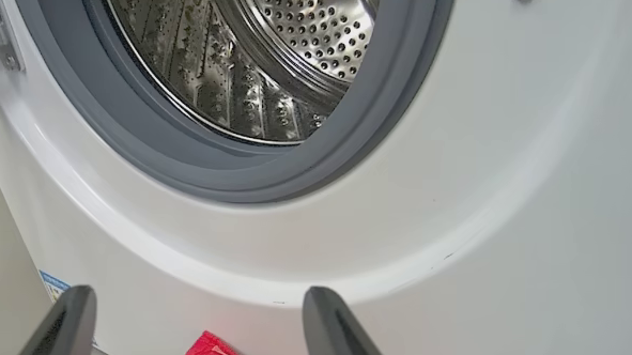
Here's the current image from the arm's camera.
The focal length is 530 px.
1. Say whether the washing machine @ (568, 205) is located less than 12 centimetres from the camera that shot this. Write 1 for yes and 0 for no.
0
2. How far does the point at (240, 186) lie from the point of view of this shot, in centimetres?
37.8 centimetres
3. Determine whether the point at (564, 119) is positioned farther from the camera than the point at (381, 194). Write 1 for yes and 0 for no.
0
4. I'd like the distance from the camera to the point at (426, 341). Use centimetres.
33.8 centimetres
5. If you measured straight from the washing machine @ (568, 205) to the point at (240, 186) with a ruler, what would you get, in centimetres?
20.0 centimetres
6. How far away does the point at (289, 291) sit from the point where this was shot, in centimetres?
39.4 centimetres
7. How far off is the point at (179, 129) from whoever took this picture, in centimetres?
44.7 centimetres
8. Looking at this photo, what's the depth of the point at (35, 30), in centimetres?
40.2 centimetres
